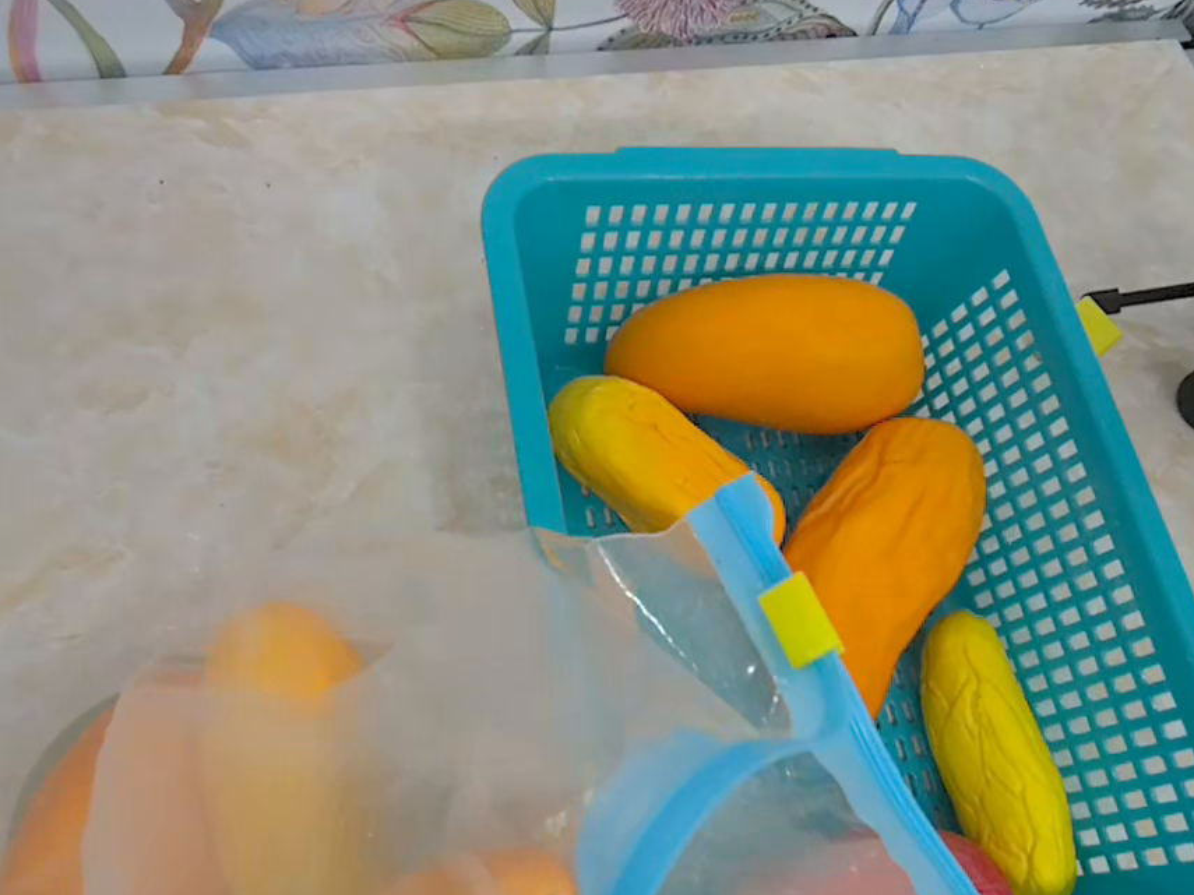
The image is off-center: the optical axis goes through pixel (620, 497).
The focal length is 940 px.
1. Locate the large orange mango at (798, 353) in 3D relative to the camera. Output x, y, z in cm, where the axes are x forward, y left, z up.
(41.2, -8.1, 5.4)
